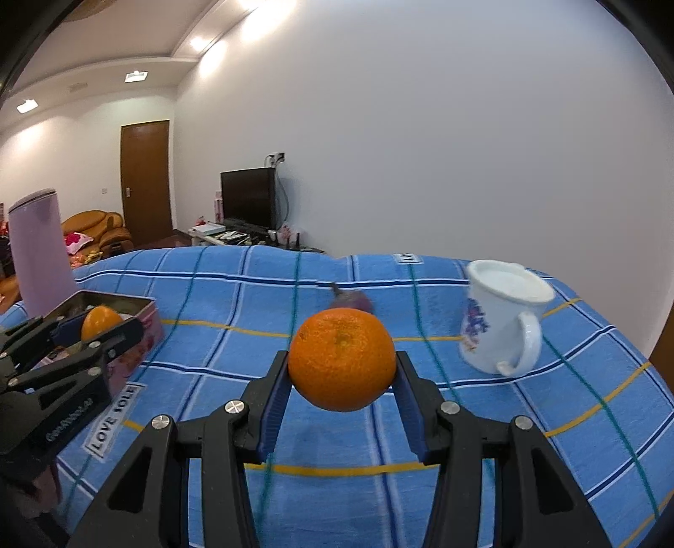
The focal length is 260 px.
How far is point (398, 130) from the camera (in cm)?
109.6
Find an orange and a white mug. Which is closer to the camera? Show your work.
Orange: at (342, 353), depth ≈ 9.7 cm
White mug: at (509, 299), depth ≈ 19.5 cm
Compare the depths: 9.7 < 19.5
Answer: orange
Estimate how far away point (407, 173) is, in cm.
115.5
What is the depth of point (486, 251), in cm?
103.2
